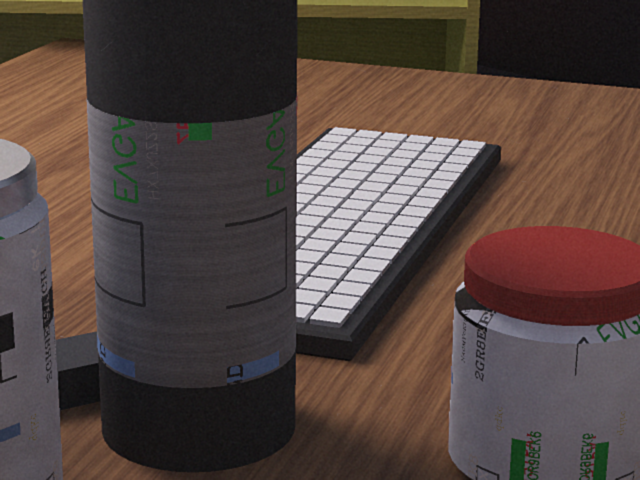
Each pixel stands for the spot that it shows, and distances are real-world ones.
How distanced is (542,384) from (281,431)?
0.127m

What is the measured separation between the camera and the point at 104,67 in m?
0.602

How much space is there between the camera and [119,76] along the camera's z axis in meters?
0.598

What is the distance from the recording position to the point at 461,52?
1.427 metres

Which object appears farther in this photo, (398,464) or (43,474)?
(398,464)

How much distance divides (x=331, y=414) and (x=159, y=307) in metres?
0.118

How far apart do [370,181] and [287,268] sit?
34.0 cm

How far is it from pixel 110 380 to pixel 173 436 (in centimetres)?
3.8

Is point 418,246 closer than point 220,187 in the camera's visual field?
No

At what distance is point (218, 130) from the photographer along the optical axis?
0.599m

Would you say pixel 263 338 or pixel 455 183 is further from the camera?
pixel 455 183

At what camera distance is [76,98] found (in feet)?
4.036

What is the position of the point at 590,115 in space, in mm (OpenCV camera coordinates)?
(214, -98, 1196)

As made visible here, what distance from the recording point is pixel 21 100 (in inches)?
48.13

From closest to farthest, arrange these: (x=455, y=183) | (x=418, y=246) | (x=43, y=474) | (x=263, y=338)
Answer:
(x=43, y=474) < (x=263, y=338) < (x=418, y=246) < (x=455, y=183)

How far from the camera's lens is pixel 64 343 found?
72.5 centimetres

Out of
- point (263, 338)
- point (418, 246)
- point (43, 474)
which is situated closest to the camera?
point (43, 474)

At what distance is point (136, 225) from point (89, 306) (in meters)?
0.215

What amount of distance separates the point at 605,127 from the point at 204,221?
0.620 meters

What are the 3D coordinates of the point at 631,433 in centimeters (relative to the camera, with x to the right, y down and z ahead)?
(12.7, 7.9, 61.7)

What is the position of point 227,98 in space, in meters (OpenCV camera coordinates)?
(-0.036, -0.056, 0.596)

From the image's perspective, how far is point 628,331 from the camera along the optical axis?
0.600 meters

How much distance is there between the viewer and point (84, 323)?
0.799 m
